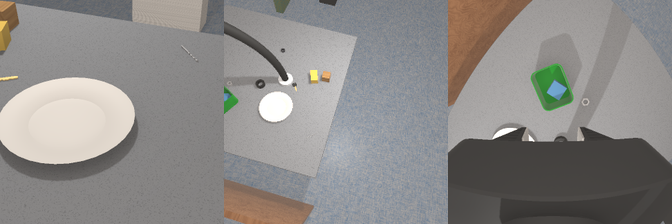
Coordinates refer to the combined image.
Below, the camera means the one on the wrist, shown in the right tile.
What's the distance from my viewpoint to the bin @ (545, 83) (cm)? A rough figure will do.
The depth is 50 cm.

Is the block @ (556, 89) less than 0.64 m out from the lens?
yes

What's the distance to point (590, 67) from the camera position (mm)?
Looks like 489 mm.

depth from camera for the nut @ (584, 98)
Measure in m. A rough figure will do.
It's 0.51 m away.

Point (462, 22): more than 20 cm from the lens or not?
yes

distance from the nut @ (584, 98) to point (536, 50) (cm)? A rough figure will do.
Somewhere around 24 cm.

